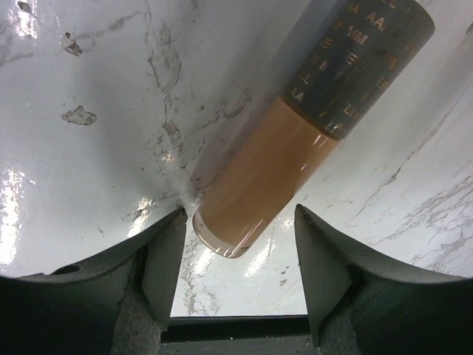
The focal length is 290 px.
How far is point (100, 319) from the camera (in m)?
0.064
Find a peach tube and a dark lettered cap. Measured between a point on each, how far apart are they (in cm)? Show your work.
Peach tube: at (259, 174), depth ≈ 12.1 cm
Dark lettered cap: at (355, 63), depth ≈ 10.4 cm
Offset across the image ≈ 5.2 cm
Depth offset = 12.1 − 10.4 = 1.7 cm
Total distance = √(offset across the image² + depth offset²) = √(5.2² + 1.7²) = 5.5 cm
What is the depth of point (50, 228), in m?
0.134
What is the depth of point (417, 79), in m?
0.138
